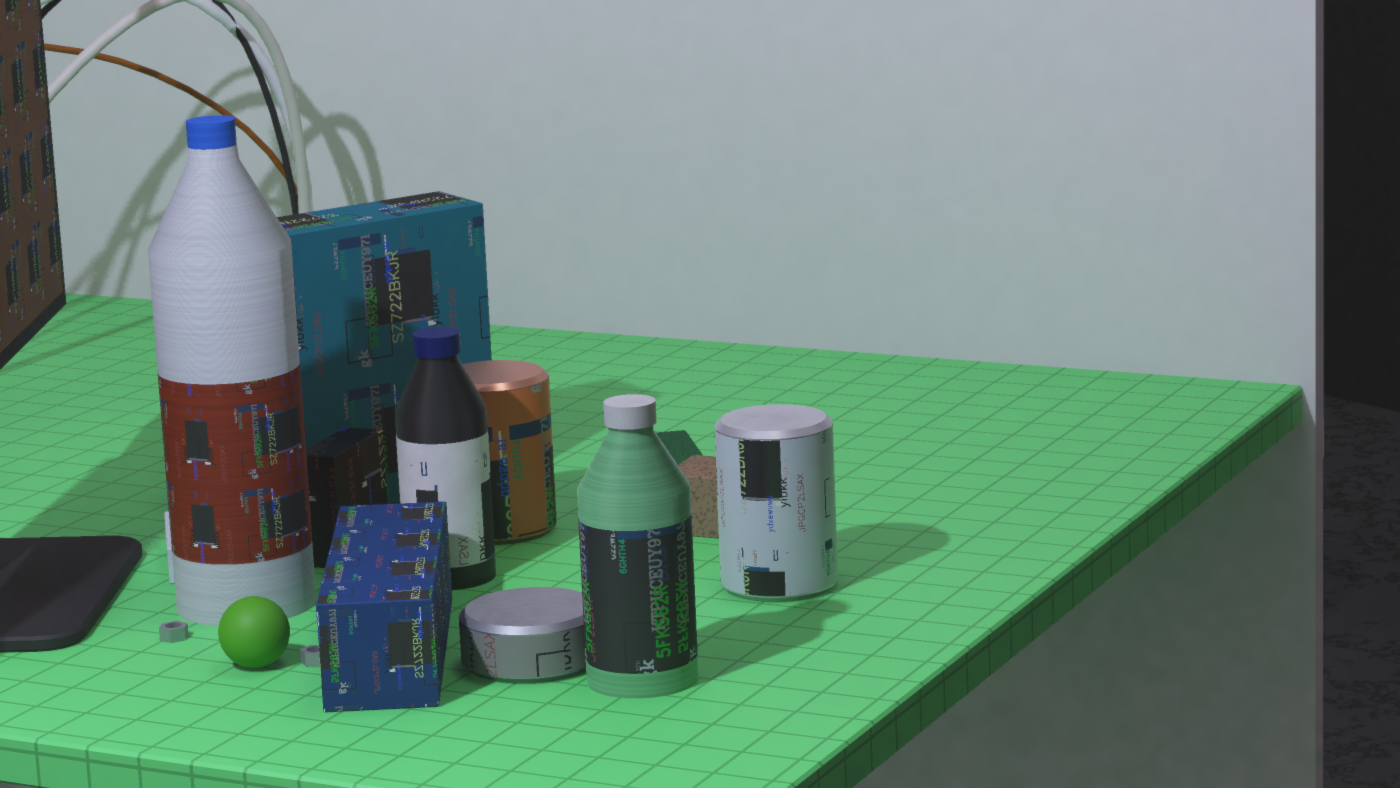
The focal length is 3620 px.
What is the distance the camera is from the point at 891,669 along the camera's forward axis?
2.118 m

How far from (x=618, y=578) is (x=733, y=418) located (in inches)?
8.70

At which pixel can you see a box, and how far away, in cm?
(385,607), 207.0 cm

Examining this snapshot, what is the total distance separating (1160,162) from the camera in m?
2.731

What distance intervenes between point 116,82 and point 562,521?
0.883 m

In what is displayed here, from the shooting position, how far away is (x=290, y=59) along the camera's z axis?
10.029ft

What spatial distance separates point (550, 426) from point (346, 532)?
0.240 metres

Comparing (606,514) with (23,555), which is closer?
(606,514)

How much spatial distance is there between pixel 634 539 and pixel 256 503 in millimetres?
293

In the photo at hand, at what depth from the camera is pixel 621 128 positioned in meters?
2.931

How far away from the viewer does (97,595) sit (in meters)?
2.293

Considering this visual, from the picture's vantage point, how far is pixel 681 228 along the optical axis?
9.607 ft

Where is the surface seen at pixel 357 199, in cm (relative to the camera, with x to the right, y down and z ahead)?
(-28.9, -16.4, 306.1)

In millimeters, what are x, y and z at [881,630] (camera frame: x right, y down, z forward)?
(110, 143, 2190)

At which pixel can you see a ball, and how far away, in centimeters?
(254, 631), 214.7 centimeters

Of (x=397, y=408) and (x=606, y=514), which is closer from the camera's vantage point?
(x=606, y=514)

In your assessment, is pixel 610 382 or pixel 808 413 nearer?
pixel 808 413

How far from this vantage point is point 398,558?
2.151 m

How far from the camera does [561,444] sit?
264.5cm
